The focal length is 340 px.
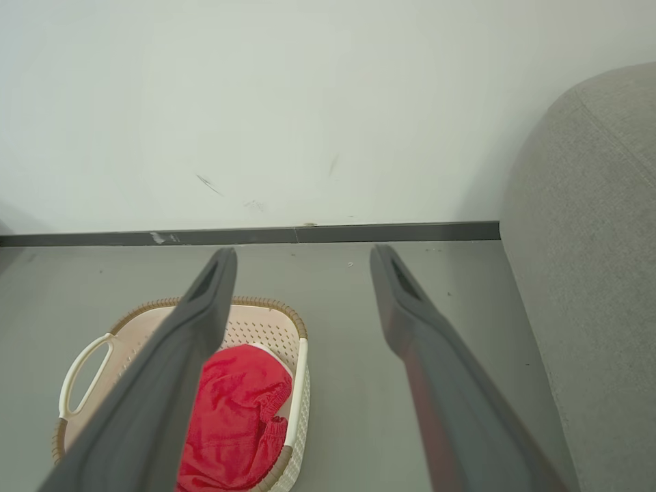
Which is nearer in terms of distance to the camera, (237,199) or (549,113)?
(549,113)

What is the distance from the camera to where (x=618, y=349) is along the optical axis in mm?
265

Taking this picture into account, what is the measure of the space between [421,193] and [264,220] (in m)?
0.309

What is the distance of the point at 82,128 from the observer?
575 millimetres

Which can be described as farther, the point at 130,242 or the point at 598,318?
the point at 130,242

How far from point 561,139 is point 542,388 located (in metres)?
0.324

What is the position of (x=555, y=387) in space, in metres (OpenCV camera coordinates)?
(0.228, 0.142, 0.365)

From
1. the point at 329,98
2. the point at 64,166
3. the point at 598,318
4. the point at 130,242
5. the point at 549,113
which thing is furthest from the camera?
the point at 130,242

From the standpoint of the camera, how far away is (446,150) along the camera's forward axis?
1.789 feet

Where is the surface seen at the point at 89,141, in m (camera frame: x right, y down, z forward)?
(-0.461, -0.204, 0.597)

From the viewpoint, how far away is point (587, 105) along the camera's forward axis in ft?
1.133

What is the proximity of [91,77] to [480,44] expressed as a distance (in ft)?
1.894

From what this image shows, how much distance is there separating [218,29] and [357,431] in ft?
1.909

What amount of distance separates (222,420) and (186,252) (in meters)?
0.433

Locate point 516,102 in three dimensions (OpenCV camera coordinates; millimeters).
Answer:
(251, -192, 479)

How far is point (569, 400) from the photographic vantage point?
1.094ft

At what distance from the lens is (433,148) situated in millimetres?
544

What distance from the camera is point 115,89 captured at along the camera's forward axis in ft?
1.688

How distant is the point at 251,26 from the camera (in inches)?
17.15

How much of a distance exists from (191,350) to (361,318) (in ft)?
1.754

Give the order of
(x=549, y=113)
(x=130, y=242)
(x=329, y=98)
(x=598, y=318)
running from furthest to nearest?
(x=130, y=242), (x=329, y=98), (x=549, y=113), (x=598, y=318)

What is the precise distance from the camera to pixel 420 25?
421 mm

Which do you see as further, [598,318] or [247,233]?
[247,233]
